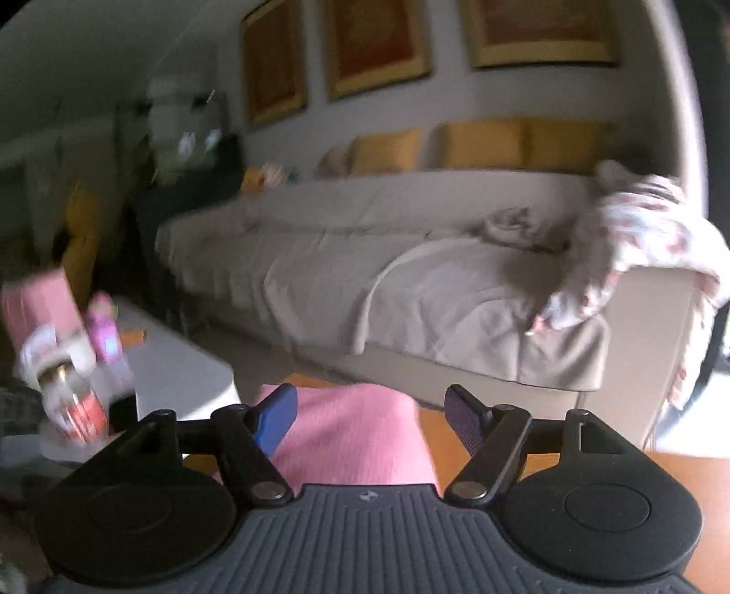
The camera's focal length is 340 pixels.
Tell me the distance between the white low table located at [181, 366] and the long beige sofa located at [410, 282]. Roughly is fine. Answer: 0.6 m
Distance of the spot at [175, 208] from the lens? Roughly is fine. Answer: 2.0 m
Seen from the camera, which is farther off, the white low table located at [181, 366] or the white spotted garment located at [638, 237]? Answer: the white low table
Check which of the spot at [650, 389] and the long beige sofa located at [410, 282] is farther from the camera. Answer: the long beige sofa located at [410, 282]
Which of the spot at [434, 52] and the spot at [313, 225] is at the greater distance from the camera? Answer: the spot at [313, 225]
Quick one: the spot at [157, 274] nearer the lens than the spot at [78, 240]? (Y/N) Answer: N
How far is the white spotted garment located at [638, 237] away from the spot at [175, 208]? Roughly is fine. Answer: 2.5 m
